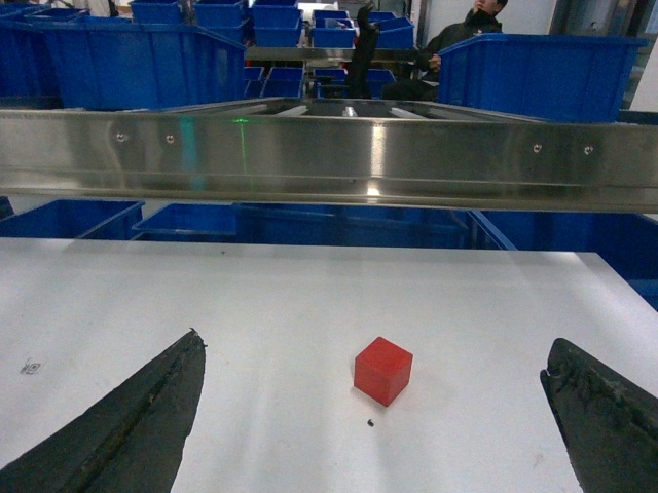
Query: Distance from the end of the fingers to the small plain red cube, please.
Result: 24.4 cm
